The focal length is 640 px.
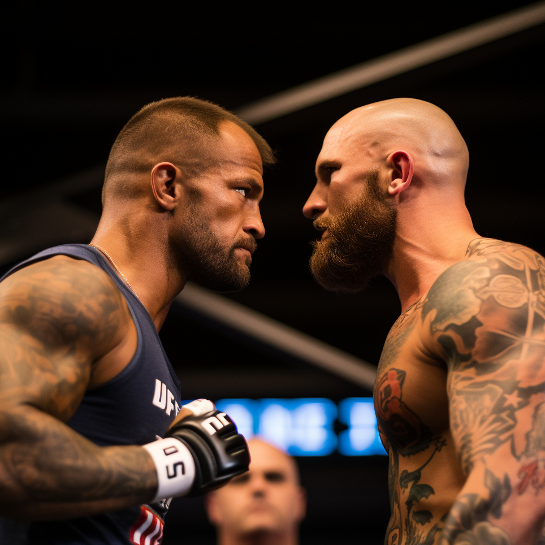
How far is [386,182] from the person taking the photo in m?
2.10

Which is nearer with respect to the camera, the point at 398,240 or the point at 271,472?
the point at 398,240

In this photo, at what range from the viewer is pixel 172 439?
160cm

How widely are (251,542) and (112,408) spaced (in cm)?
221

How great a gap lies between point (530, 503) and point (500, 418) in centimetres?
18

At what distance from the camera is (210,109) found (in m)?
2.19

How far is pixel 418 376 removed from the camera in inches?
67.9

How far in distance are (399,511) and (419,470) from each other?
5.4 inches

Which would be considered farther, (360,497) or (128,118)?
(360,497)

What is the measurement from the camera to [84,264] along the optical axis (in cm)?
157

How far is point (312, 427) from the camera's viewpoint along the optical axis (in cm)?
642

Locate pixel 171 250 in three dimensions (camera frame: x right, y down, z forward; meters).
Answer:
(-0.32, -0.07, 2.02)

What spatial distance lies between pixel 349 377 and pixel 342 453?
199cm

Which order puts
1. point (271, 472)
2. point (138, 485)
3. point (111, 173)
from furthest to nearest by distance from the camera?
point (271, 472), point (111, 173), point (138, 485)

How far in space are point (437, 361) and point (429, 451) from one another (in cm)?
25

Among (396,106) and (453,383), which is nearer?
(453,383)

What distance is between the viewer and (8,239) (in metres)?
4.24

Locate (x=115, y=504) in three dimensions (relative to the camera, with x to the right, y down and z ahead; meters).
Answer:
(-0.35, 0.51, 1.41)

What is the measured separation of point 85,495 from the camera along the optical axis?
1371 mm

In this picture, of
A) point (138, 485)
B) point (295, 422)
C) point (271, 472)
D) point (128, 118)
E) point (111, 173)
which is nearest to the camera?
point (138, 485)

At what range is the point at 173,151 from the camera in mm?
2047

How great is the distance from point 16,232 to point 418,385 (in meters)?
3.34

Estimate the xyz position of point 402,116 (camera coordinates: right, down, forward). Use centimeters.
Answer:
(44, -53, 216)
